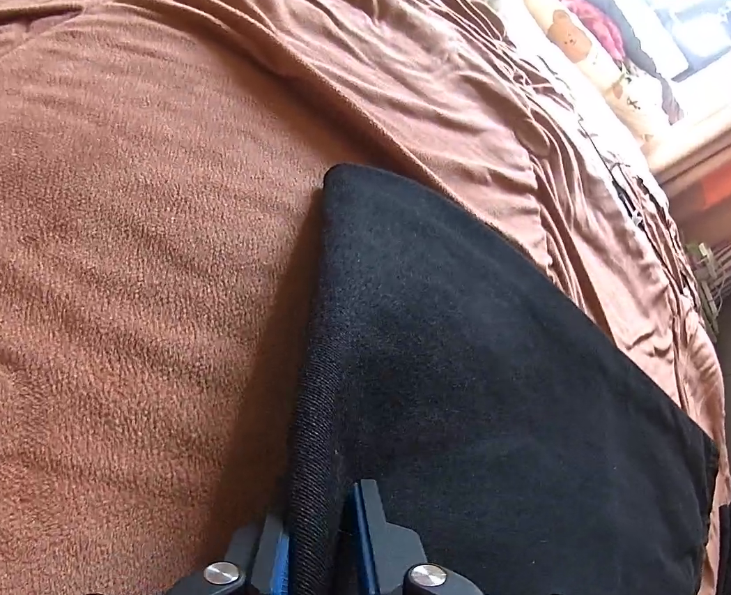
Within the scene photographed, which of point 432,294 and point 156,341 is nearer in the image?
point 156,341

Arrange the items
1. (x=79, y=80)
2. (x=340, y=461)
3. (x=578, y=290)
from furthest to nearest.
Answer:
1. (x=578, y=290)
2. (x=79, y=80)
3. (x=340, y=461)

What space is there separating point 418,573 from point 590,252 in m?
0.472

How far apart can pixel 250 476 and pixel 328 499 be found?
35 millimetres

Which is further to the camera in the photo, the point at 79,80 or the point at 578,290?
the point at 578,290

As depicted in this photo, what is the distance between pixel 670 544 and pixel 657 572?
1.43 inches

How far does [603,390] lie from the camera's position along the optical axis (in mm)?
252

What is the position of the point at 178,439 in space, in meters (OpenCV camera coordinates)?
(-0.058, 0.043, 0.119)

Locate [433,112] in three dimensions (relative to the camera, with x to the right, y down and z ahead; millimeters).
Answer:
(61, -161, 344)

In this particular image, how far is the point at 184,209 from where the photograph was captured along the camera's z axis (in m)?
0.160

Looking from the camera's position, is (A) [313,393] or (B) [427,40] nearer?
(A) [313,393]

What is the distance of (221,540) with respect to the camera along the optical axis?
0.110 m

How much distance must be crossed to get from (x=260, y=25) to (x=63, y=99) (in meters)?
0.139

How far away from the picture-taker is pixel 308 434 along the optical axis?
0.113 metres

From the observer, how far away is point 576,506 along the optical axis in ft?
0.626

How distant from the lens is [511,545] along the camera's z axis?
0.155 metres

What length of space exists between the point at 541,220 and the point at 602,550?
0.296 m

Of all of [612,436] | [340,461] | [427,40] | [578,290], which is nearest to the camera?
[340,461]

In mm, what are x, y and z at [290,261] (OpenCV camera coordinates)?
(-31, -16, 179)

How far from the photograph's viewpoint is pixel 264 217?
182 mm

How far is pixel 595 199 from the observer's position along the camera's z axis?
50.1cm

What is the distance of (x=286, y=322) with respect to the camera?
164 millimetres

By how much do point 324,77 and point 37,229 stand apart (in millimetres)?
180
